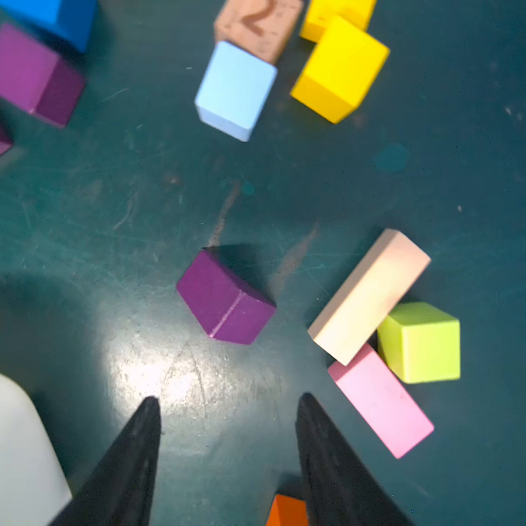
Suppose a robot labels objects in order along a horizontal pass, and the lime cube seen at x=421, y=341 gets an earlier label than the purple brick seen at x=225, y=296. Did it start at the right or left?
Right

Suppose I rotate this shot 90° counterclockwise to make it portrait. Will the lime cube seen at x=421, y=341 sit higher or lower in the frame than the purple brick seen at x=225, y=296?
Higher

